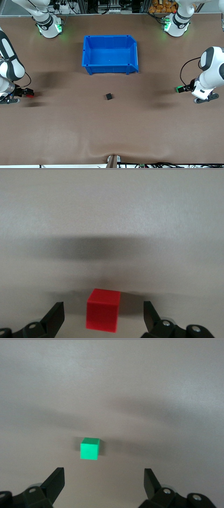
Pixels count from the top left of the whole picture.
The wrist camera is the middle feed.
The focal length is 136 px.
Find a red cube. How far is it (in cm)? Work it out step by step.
Pixel: (103, 315)
Opposite edges: (100, 330), (105, 290)
Apparent size = sqrt((105 - 100)^2 + (330 - 290)^2) = 40 px
True size: about 4.5 cm
Depth = focal length * true size / apparent size = 136 * 4.5 / 40 = 15.3 cm
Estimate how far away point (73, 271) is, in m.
0.174
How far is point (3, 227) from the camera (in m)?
0.175
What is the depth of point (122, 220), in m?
0.157
